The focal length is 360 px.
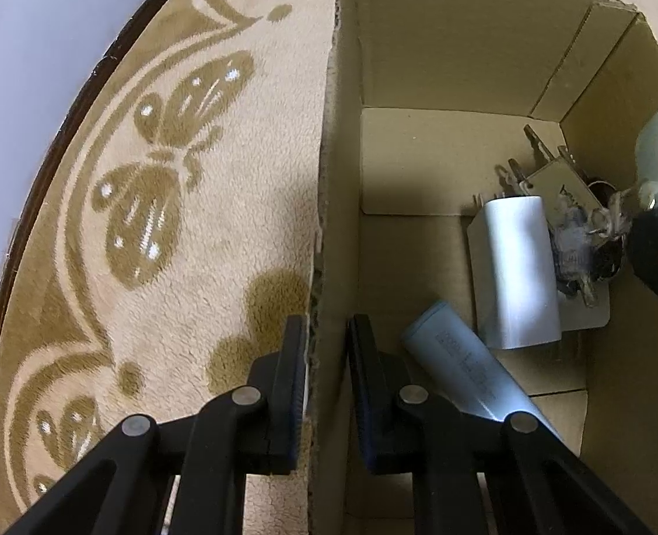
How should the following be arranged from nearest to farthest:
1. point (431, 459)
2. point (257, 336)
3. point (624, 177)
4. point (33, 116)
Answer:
point (431, 459), point (624, 177), point (257, 336), point (33, 116)

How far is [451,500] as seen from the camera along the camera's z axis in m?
0.05

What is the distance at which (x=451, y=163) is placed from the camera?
0.19 m

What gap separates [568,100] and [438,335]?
0.514ft

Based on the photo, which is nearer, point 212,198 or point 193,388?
point 193,388

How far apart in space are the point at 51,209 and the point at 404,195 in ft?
1.02

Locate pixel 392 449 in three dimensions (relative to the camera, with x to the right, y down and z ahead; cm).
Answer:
(1.3, 3.9, 6.9)

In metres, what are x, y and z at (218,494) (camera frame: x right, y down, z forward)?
(-0.019, 0.040, 0.052)

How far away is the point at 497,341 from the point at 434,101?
0.14 meters

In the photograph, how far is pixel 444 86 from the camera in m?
0.17

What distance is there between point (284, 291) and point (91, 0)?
112.9cm

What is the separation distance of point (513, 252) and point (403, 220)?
2.66 inches

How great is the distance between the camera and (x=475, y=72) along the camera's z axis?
157mm

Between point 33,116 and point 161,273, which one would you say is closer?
point 161,273

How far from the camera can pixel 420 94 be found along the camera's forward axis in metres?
0.18

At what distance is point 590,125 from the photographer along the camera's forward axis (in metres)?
0.15

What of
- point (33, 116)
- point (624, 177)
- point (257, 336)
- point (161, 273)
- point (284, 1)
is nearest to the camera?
point (624, 177)

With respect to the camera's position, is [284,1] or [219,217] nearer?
[219,217]

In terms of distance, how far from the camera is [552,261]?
0.13 meters

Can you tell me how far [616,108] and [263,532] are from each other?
0.984 ft

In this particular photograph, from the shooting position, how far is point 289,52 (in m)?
0.23

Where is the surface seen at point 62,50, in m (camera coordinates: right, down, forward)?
(-0.767, -0.595, 0.670)

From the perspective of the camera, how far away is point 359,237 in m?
0.19
